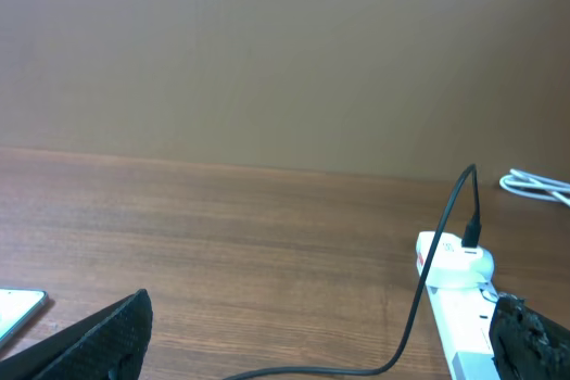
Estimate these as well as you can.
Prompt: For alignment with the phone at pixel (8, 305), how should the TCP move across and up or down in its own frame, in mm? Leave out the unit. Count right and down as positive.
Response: -280, 156

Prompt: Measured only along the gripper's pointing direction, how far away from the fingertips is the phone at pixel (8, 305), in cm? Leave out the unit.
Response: 16.3

